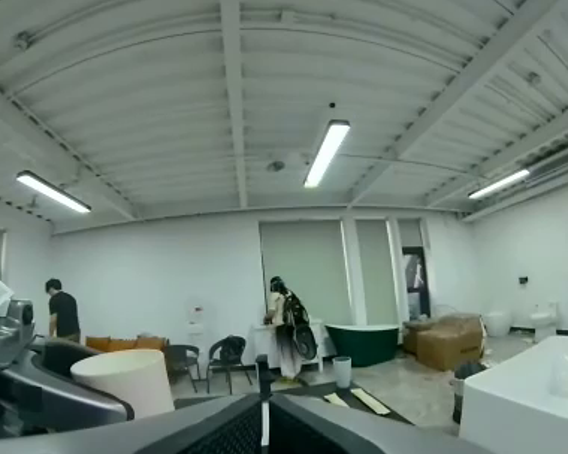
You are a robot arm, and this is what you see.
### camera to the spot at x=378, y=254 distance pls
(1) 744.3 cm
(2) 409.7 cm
2

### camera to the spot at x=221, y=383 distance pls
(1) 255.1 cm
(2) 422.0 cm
1

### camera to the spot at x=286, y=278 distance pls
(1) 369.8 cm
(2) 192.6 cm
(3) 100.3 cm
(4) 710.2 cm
1

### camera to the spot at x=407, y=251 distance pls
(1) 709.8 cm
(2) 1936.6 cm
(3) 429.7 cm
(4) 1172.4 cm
3

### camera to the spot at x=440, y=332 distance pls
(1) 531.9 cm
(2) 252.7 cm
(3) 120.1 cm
2

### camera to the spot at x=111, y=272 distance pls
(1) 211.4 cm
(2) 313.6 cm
2

